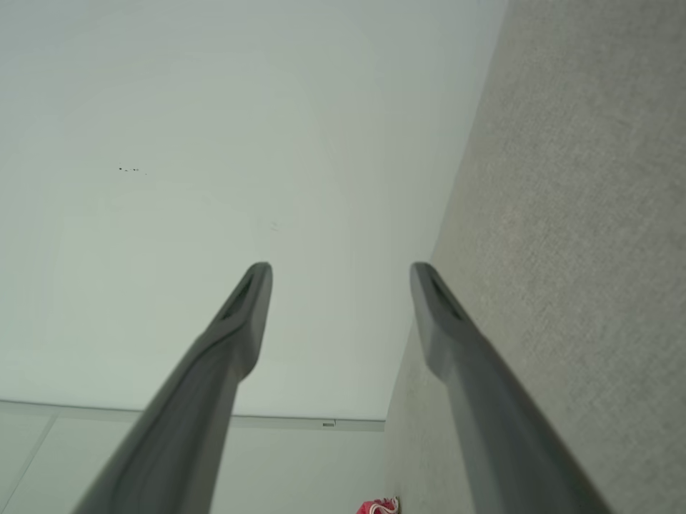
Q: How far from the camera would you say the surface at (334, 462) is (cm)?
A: Around 95.3 centimeters
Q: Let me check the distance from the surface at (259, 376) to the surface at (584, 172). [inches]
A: Around 35.1 inches
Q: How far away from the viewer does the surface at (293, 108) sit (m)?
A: Around 0.532 meters
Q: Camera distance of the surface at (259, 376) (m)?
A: Around 0.922 meters
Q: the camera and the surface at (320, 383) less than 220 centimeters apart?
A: Yes
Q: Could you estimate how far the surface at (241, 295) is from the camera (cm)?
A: Around 9.4 centimeters
